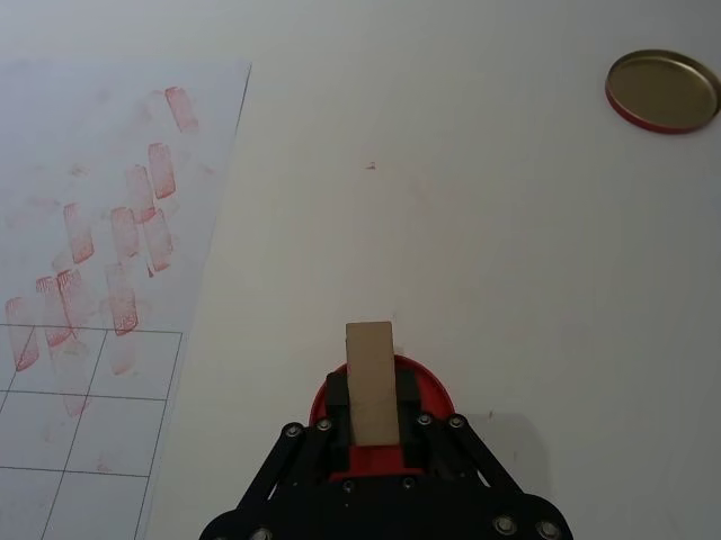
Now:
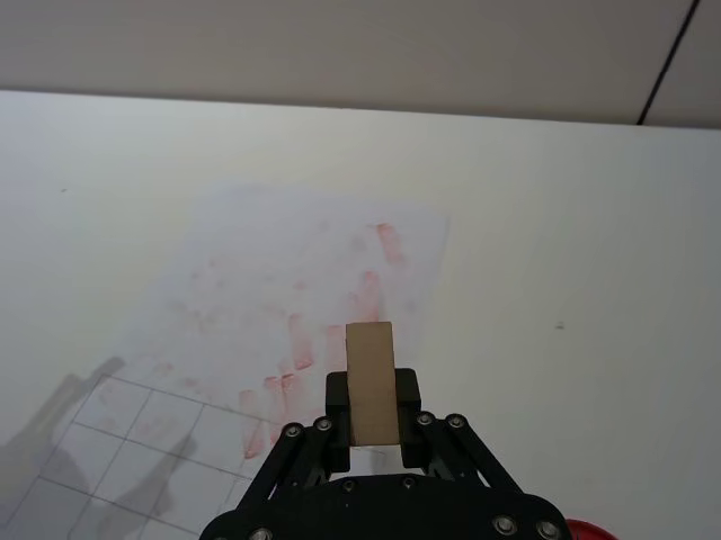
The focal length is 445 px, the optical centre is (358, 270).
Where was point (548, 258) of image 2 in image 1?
[356, 99]
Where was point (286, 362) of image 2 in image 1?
[63, 258]
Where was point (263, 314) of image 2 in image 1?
[31, 210]
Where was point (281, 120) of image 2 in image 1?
out of view
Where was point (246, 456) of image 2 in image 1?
[17, 368]
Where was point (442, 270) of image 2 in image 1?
[240, 129]
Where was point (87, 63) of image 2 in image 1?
out of view
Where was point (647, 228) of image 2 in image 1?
[459, 55]
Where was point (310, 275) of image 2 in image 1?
[87, 157]
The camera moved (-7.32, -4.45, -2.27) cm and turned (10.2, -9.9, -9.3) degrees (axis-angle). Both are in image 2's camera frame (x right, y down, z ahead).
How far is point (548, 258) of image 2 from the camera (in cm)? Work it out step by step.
Match in image 1: (356, 99)
Lens distortion: small
With the camera's turn undone = (356, 99) rotated by (-10.2, 9.9, 9.3) degrees = (452, 190)
Shift in x = 452 − 548 = -96 px
Pixels from centre = 452 − 358 = 94 px
Depth = (focal length × move right − pixels from centre × move ahead) / shift = (445 × (-7.32) − 94 × (-2.27)) / (-96) = (-3257.4 − (-213.38)) / (-96) = -3044.02 / (-96) = 31.7 cm
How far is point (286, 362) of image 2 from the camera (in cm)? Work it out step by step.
Match in image 1: (63, 258)
Lens distortion: small
With the camera's turn undone = (63, 258) rotated by (-10.2, 9.9, 9.3) degrees = (162, 297)
Shift in x = 162 − 286 = -124 px
Pixels from centre = 162 − 358 = -196 px
Depth = (focal length × move right − pixels from centre × move ahead) / shift = (445 × (-7.32) − (-196) × (-2.27)) / (-124) = (-3257.4 − 444.92) / (-124) = -3702.32 / (-124) = 29.9 cm
